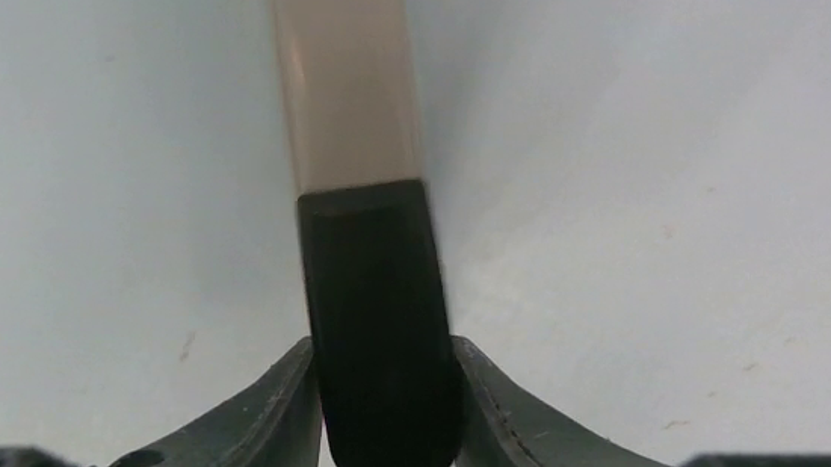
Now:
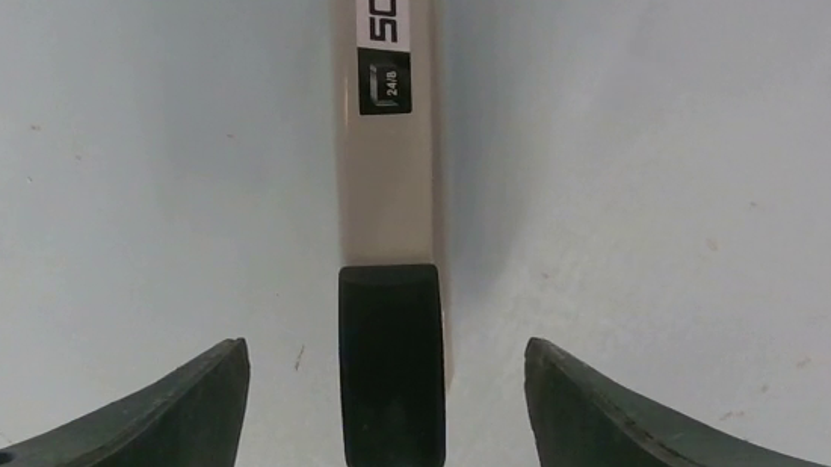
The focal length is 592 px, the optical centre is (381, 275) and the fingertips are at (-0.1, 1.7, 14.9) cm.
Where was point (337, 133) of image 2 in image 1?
[272, 16]
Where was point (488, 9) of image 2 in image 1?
out of view
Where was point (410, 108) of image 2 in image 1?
out of view
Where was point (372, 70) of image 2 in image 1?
out of view
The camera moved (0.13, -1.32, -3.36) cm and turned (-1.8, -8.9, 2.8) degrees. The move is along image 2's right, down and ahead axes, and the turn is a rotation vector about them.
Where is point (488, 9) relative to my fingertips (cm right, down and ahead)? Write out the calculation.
Same point in image 1: out of view, so can't triangulate
Depth ≈ 18.0 cm
Right of the camera = (x - centre x) × depth / focal length = (488 - 381) × 18.0 / 592 = 3.3 cm
Down from the camera = (y - centre y) × depth / focal length = (9 - 275) × 18.0 / 592 = -8.1 cm
Offset = (right, down, depth) - fingertips = (3.3, -8.1, 18.0) - (-0.1, 1.7, 14.9) = (3.4, -9.8, 3.1) cm
If I closed now, would that point be between the fingertips? no
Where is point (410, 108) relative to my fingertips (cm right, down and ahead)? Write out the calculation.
Same point in image 1: out of view, so can't triangulate
Depth ≈ 14.9 cm
Right of the camera = (x - centre x) × depth / focal length = (410 - 381) × 14.9 / 592 = 0.7 cm
Down from the camera = (y - centre y) × depth / focal length = (108 - 275) × 14.9 / 592 = -4.2 cm
Offset = (right, down, depth) - fingertips = (0.7, -4.2, 14.9) - (-0.1, 1.7, 14.9) = (0.8, -5.9, 0.0) cm
If I closed now, would that point be between the fingertips? no
